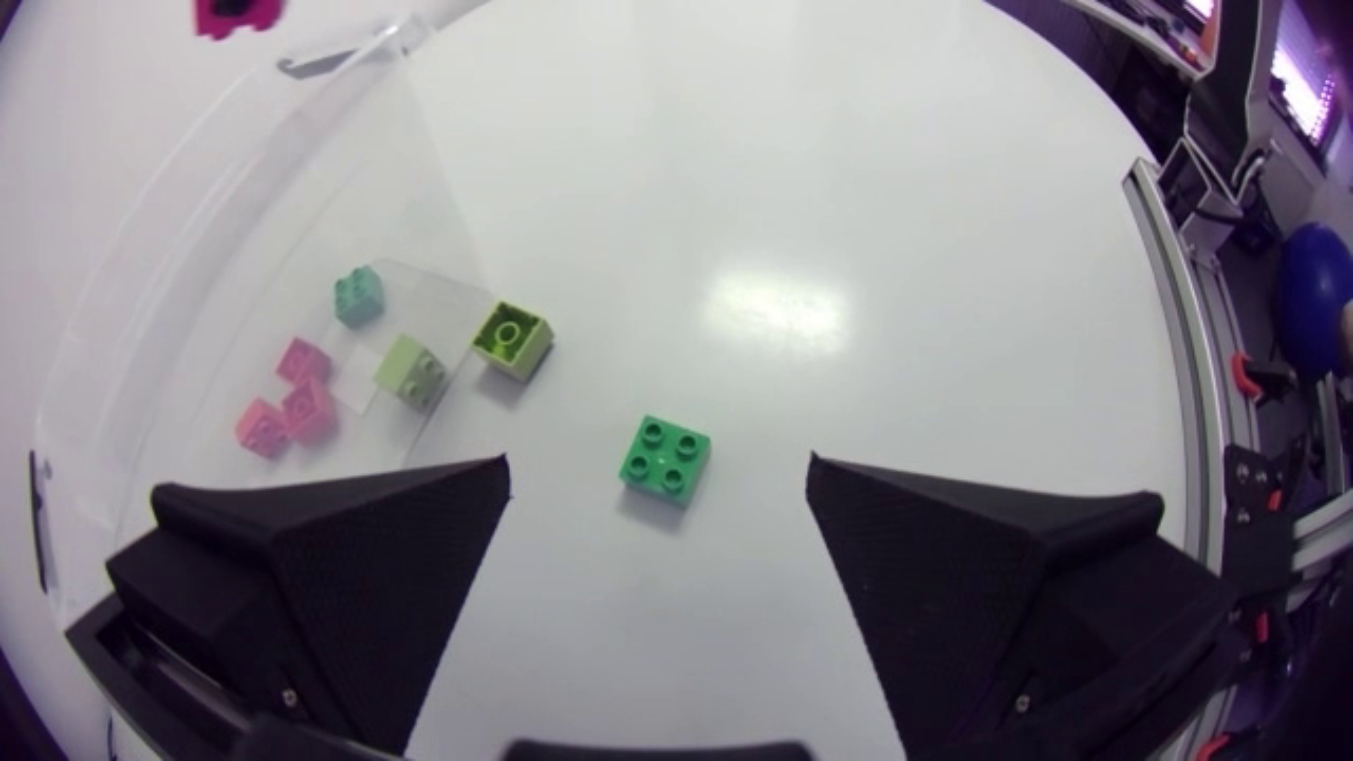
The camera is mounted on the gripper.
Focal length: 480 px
please estimate depth for the bright green four-stud square brick at [664, 459]
Round it. Reply in plain English.
=> 20 centimetres, roughly.
Where along the depth axis is the lime brick at [508, 335], counting from the camera? Round it. Reply in plain English.
=> Looks like 25 centimetres.
Hey, which is nearer the camera, the white bench at [848, 212] or the pale green brick at [409, 375]? Reply in plain English.
=> That's the pale green brick.
